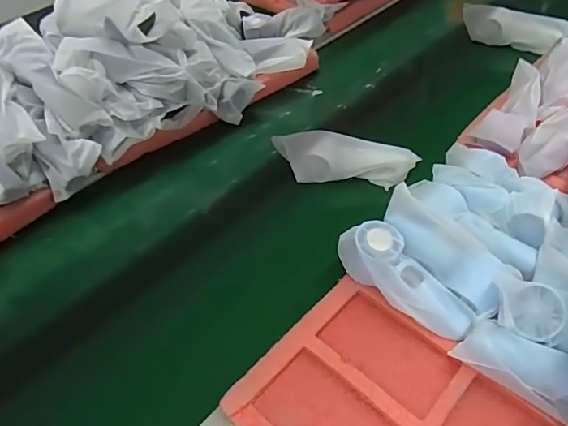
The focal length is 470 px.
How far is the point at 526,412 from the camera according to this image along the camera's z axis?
0.41 metres

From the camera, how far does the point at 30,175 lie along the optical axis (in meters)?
0.69

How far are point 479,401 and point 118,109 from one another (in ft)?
2.02

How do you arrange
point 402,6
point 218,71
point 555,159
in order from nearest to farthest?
point 555,159 < point 218,71 < point 402,6

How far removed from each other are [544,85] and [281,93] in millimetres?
442

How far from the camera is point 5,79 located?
70.5cm

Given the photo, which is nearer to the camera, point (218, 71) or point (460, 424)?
point (460, 424)

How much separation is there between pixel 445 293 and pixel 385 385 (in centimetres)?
11.2

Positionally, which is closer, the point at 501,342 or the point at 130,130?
the point at 501,342

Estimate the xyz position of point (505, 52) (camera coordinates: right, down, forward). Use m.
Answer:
(0.473, -0.342, 0.942)

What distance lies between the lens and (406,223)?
0.52m

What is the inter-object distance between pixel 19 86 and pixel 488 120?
0.66 m

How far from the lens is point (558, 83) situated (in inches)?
26.53

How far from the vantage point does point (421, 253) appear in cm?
50.3

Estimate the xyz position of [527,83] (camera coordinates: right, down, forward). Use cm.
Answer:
(36.4, -19.3, 65.2)

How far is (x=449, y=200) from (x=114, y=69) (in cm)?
51.2

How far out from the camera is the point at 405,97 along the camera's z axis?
4.062ft

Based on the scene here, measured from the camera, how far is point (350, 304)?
0.52 m

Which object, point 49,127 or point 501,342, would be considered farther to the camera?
point 49,127

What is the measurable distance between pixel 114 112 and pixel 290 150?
26.3cm

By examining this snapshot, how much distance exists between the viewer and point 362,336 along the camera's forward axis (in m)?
0.49

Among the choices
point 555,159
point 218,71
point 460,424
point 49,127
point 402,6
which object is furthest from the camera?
point 402,6

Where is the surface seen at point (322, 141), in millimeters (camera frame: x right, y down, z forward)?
(60, -103, 678)
